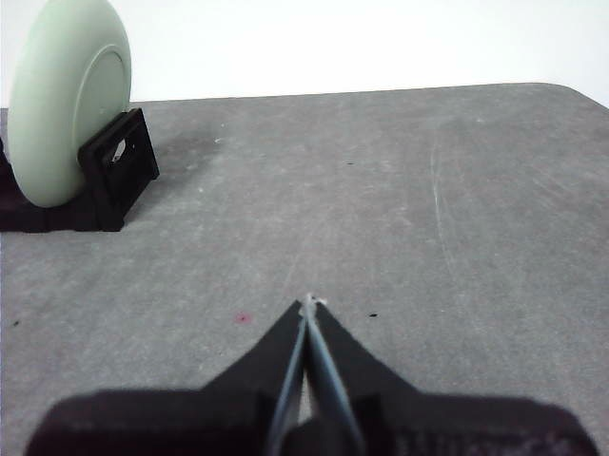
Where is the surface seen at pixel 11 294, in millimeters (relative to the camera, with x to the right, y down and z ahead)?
(-225, 51, 323)

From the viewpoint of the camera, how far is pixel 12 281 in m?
0.34

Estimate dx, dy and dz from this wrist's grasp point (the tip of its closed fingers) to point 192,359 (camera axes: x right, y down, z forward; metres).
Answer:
(-0.073, 0.056, 0.131)

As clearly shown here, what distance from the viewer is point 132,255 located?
1.176 feet

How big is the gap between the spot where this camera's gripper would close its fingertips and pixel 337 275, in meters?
0.19

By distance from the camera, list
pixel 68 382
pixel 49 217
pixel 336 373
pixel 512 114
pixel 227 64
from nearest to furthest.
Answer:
pixel 336 373, pixel 68 382, pixel 49 217, pixel 512 114, pixel 227 64

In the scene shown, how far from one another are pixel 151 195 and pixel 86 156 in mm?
98

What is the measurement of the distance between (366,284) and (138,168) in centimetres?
27.5

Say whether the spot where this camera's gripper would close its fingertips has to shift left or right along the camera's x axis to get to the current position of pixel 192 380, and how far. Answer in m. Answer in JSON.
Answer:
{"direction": "left", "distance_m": 0.070}

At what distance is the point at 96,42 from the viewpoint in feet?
1.12

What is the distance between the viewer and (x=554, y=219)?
0.37 m

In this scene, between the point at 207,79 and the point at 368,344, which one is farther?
the point at 207,79

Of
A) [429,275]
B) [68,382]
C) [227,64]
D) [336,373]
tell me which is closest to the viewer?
[336,373]

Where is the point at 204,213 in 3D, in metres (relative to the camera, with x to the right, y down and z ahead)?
(-0.103, -0.013, 0.411)

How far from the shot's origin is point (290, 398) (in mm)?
92

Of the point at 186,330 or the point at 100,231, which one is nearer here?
the point at 186,330

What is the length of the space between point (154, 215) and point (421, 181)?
0.873 ft

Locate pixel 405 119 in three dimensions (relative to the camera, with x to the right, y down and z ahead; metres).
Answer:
(0.130, -0.149, 0.595)

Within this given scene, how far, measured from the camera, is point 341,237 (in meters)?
0.36

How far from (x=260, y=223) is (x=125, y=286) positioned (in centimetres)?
12.3

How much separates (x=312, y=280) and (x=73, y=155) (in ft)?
0.73

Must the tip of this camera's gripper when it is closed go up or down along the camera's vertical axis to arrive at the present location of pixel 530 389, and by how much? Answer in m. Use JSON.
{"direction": "down", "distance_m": 0.063}

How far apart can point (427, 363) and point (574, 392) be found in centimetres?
7.7

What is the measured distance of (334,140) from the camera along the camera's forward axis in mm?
546

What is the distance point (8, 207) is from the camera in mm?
387

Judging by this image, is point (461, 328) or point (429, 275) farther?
point (429, 275)

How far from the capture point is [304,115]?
62.9 cm
